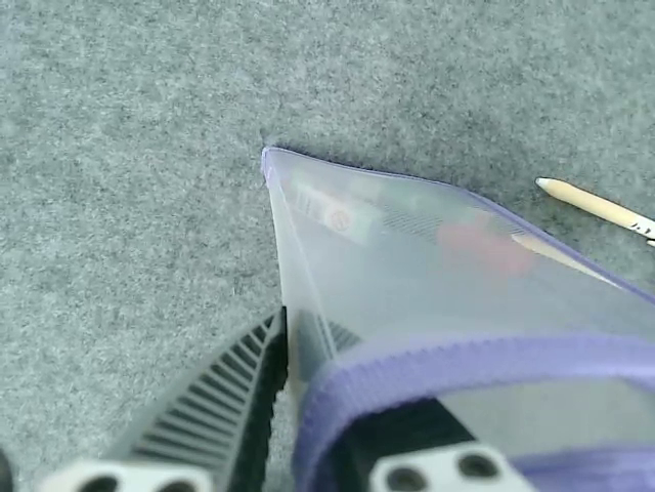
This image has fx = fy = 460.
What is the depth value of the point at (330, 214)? 0.227 m
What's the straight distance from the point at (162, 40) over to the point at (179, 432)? 0.253 m
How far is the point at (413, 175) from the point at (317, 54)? 0.095 m
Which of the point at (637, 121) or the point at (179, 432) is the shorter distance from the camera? The point at (179, 432)
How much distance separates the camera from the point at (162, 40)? 0.274 m
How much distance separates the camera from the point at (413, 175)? 0.289 m
